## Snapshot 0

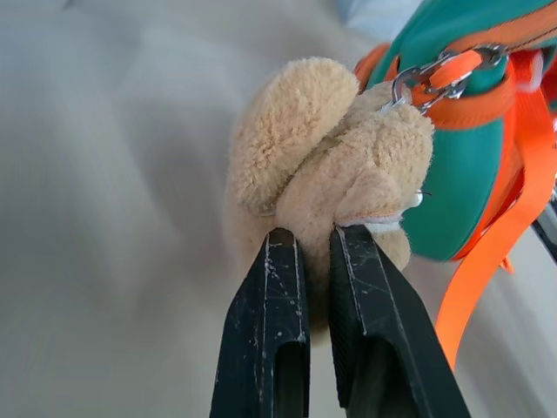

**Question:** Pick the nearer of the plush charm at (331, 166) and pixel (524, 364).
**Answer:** the plush charm at (331, 166)

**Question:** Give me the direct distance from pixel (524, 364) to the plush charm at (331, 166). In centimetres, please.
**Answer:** ~31.0 centimeters

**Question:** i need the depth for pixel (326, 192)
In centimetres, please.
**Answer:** ~8.7 centimeters

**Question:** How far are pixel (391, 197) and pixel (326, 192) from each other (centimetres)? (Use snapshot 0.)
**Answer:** ~1.6 centimeters

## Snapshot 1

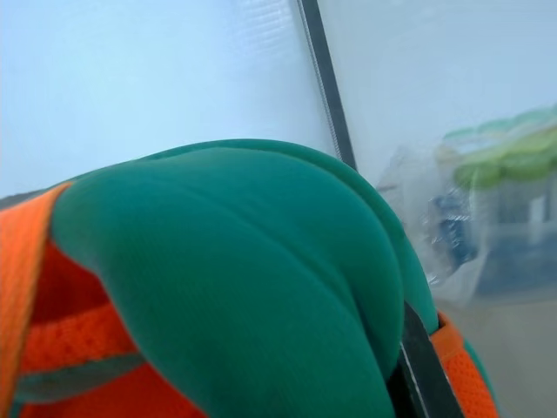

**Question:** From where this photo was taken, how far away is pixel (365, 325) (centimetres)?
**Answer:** ~6.4 centimeters

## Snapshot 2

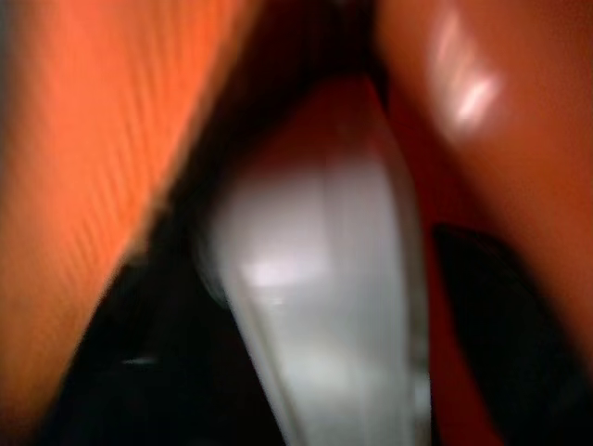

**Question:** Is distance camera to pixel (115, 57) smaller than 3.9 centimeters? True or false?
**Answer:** false

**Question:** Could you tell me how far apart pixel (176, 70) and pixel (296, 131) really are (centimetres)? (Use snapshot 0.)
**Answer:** ~12.8 centimeters

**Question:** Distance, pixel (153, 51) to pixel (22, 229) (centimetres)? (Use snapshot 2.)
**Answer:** ~3.7 centimeters

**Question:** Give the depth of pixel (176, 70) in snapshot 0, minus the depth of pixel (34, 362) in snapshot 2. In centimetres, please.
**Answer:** 11.8 centimeters

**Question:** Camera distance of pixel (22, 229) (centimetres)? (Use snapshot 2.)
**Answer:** ~6.0 centimeters

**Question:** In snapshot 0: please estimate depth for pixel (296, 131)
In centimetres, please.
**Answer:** ~8.8 centimeters

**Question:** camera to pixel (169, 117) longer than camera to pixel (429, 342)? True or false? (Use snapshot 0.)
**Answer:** true

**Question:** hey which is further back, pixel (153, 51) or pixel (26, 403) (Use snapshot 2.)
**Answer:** pixel (26, 403)

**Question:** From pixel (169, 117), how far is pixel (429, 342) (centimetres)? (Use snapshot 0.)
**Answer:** ~15.0 centimeters

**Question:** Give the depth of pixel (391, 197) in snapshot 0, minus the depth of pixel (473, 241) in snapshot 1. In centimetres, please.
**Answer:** -22.7 centimeters

